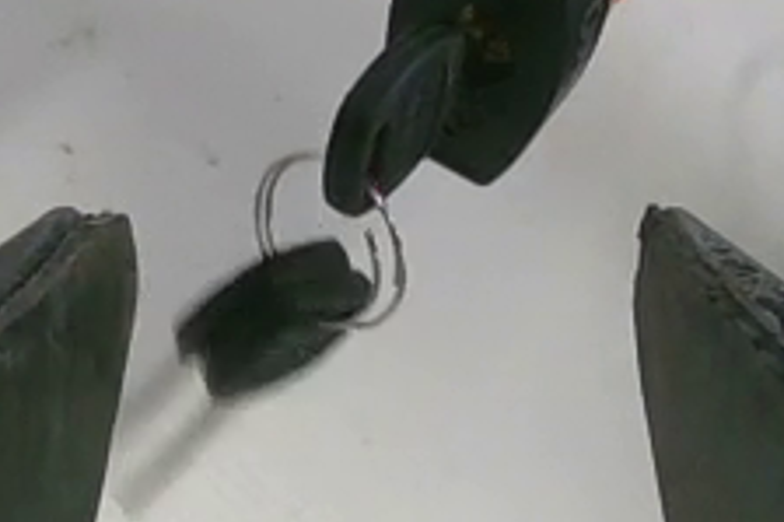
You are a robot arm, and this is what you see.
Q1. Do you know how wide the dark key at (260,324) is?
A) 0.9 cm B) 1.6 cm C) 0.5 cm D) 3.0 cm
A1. D) 3.0 cm

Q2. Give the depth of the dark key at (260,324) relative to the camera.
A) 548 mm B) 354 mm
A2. B) 354 mm

